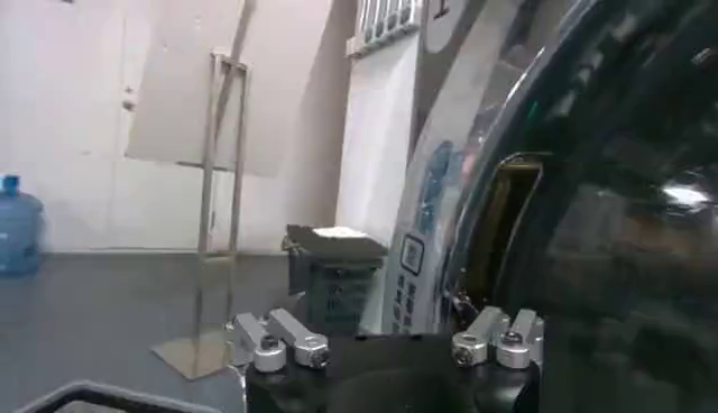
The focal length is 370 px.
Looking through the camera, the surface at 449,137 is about 19.2 cm away.
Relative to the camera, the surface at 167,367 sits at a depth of 113.7 cm.
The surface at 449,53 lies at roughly 24.9 cm from the camera.
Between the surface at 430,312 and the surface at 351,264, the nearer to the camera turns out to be the surface at 430,312.
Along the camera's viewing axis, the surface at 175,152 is 118.6 cm out.
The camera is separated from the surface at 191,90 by 116.1 cm.
